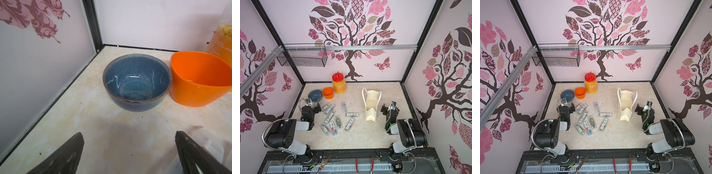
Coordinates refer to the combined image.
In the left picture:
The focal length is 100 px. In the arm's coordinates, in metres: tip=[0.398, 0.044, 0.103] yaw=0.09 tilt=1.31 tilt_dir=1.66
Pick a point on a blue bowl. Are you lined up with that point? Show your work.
Blue bowl: pixel (137, 84)
Where the gripper would land, going straight down: (129, 162)
Offset right in the picture ≈ 0.021 m
Offset up in the picture ≈ 0.147 m
Picture right, in the arm's axes = (cos(yaw), sin(yaw)) = (cos(0.09), sin(0.09)) = (0.996, 0.090)
Picture up, in the arm's axes = (-sin(yaw), cos(yaw)) = (-0.090, 0.996)
Move = offset right × picture right + offset up × picture up = 0.021 × (0.996, 0.090) + 0.147 × (-0.090, 0.996) = (0.008, 0.148) m
Goal = tip + move = (0.398, 0.044) + (0.008, 0.148) = (0.406, 0.192) m
Distance to move = √(0.008² + 0.148²) = 0.148 m
Lined up (within 0.02 m)? 0.148 ≥ 0.02, so no
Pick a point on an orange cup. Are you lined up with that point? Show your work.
Orange cup: pixel (198, 79)
Where the gripper would land, going straight down: (129, 162)
Offset right in the picture ≈ 0.177 m
Offset up in the picture ≈ 0.152 m
Picture right, in the arm's axes = (cos(yaw), sin(yaw)) = (cos(0.09), sin(0.09)) = (0.996, 0.090)
Picture up, in the arm's axes = (-sin(yaw), cos(yaw)) = (-0.090, 0.996)
Move = offset right × picture right + offset up × picture up = 0.177 × (0.996, 0.090) + 0.152 × (-0.090, 0.996) = (0.163, 0.167) m
Goal = tip + move = (0.398, 0.044) + (0.163, 0.167) = (0.561, 0.211) m
Distance to move = √(0.163² + 0.167²) = 0.233 m
Lined up (within 0.02 m)? 0.233 ≥ 0.02, so no
